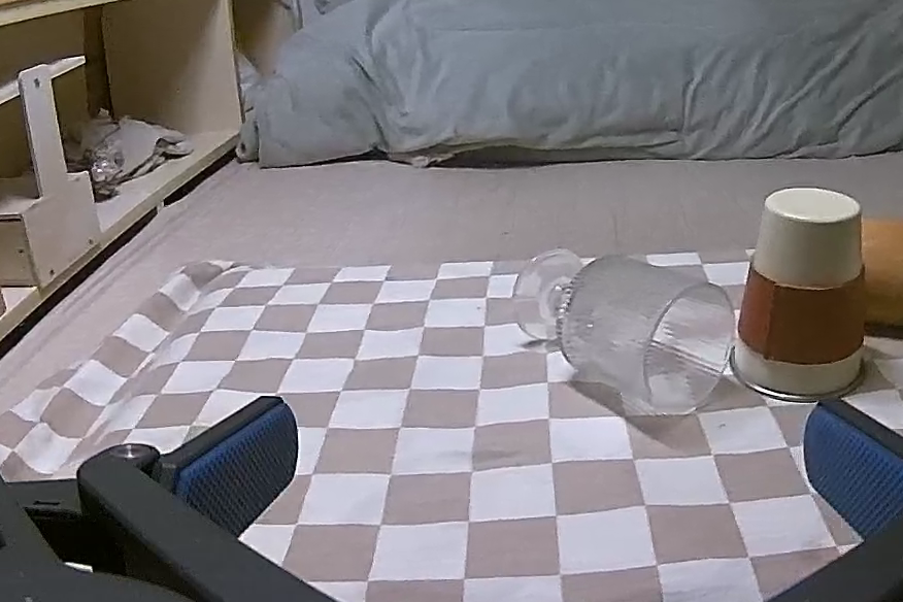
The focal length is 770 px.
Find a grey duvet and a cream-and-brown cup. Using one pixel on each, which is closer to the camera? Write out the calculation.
Grey duvet: pixel (487, 37), depth ≈ 114.3 cm
Cream-and-brown cup: pixel (801, 321), depth ≈ 39.9 cm
Compare the depths: 39.9 < 114.3
Closer to the camera: cream-and-brown cup
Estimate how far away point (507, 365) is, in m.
0.46
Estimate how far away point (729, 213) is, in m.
0.92
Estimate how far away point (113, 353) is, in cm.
51.2
